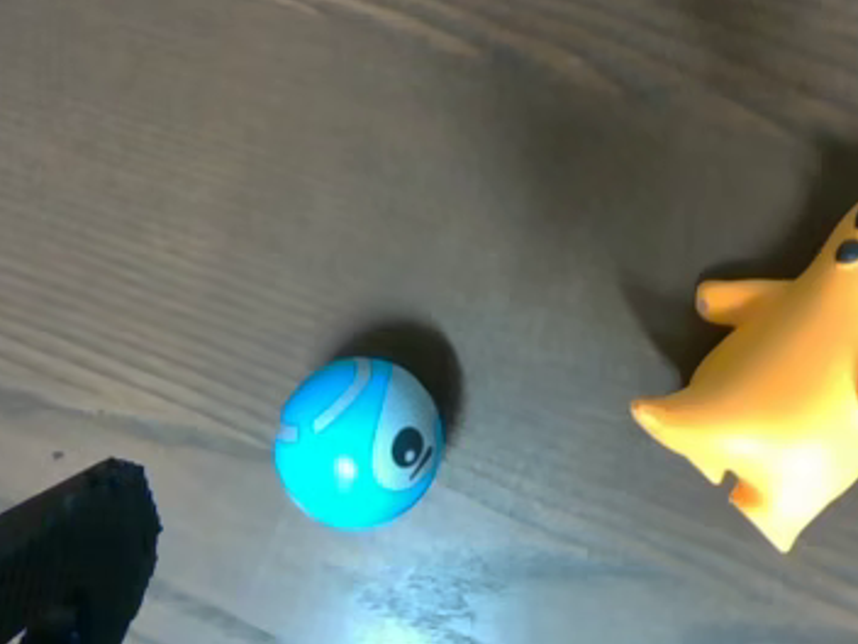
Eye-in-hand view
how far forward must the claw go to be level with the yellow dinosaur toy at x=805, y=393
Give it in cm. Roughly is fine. 14 cm or so.
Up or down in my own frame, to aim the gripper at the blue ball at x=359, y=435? It's down in the gripper's frame.
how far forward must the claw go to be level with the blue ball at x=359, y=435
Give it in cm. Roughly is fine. 13 cm or so.
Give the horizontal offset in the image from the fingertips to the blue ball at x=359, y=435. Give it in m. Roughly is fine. 0.05 m to the left, roughly.
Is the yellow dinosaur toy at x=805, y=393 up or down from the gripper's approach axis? Go down.
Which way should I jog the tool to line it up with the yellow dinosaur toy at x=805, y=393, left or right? From what I can see, right.
